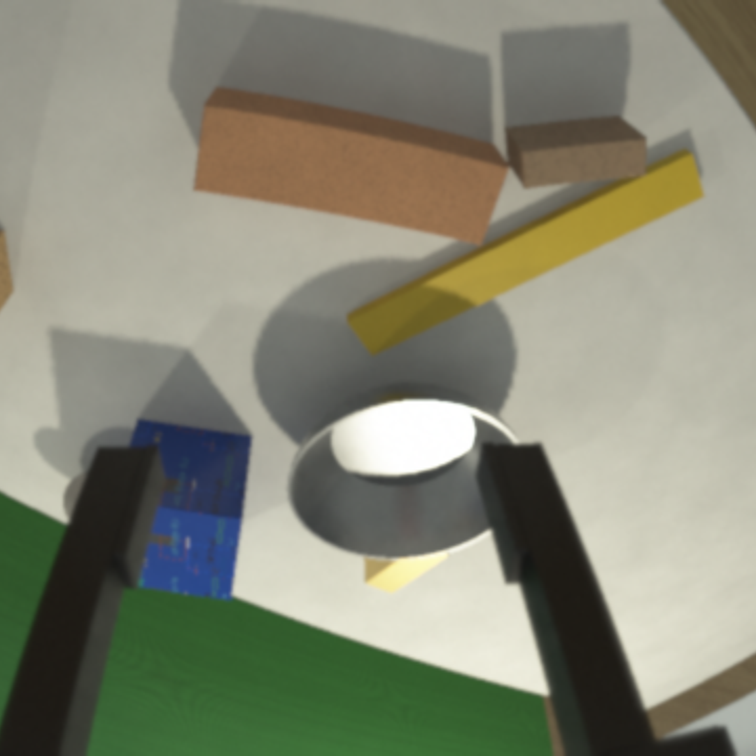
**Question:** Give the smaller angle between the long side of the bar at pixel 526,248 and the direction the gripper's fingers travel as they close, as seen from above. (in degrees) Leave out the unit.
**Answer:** 32

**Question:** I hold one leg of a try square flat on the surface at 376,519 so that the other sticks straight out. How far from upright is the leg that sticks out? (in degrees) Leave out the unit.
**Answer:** 58

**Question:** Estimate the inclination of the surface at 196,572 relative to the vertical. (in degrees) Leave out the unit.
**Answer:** 90

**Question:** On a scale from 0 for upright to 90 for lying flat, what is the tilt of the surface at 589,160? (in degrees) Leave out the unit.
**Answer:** 90

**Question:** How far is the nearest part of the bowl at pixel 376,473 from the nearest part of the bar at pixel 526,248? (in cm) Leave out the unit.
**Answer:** 1.7

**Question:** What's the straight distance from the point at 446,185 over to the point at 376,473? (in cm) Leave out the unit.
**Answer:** 20.8

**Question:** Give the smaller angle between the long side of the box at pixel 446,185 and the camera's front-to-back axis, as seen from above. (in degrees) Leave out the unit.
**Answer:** 72

